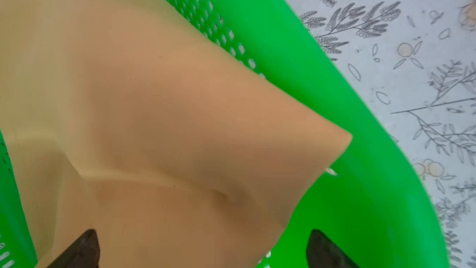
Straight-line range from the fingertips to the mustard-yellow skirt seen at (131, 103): 82 mm.
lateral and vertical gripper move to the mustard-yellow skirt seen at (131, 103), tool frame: 41 mm left and 26 mm up.
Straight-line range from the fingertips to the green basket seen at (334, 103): 70 mm.
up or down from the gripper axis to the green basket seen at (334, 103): Up.
